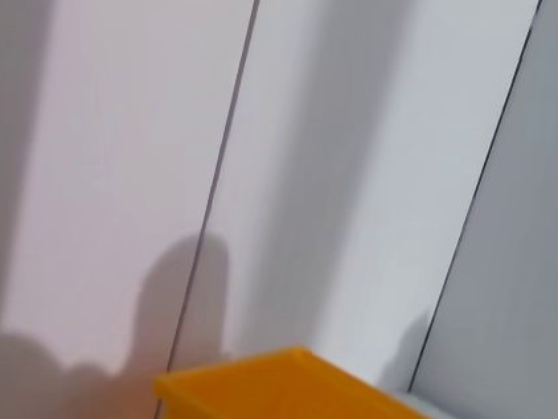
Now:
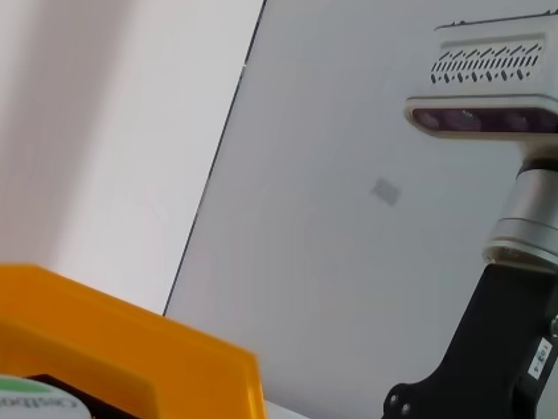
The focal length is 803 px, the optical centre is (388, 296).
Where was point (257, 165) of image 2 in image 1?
[521, 200]
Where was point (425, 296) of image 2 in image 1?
out of view
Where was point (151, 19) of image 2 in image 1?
[416, 72]
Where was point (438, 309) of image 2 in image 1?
out of view
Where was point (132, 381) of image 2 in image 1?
out of view
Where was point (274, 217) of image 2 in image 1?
[538, 256]
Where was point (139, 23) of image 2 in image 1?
[404, 79]
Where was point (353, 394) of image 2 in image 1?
out of view
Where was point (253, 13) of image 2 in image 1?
[521, 37]
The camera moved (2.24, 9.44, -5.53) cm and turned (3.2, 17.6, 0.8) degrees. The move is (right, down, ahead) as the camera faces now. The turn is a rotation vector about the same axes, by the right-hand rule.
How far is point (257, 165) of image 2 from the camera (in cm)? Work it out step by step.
Match in image 1: (521, 200)
Lens distortion: small
Corrected for the turn = (521, 200) rotated by (-3.2, -17.6, -0.8) degrees = (271, 246)
Parallax in y = 246 - 165 = 81 px
Pixels from centre = 246 - 296 = -50 px
Depth = (focal length * move down - pixels from centre * move ahead) / parallax = (803 * 9.44 - (-50) * (-5.53)) / 81 = (7580.32 - 276.5) / 81 = 7303.82 / 81 = 90.2 cm
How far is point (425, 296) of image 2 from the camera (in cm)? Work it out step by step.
Match in image 1: out of view, so can't triangulate
Estimated depth ~ 88.2 cm
